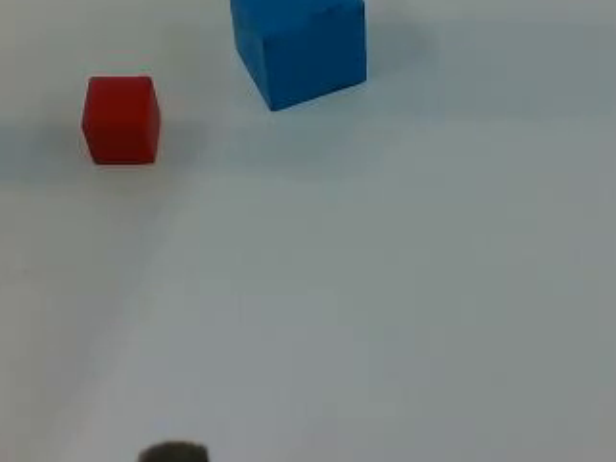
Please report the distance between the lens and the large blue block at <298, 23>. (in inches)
20.1
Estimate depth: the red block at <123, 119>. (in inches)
20.0
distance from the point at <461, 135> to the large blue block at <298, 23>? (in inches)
3.5
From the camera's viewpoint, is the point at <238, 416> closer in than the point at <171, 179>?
yes
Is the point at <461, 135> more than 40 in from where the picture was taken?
no
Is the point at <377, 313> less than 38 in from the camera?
yes
